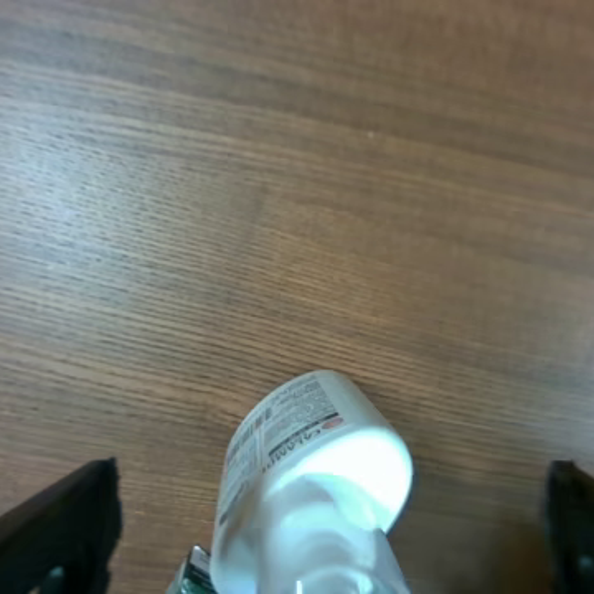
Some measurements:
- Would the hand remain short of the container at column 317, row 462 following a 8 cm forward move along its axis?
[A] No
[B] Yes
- A
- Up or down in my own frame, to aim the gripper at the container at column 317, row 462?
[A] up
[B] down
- B
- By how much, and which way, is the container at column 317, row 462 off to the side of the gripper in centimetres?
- left by 0.3 cm
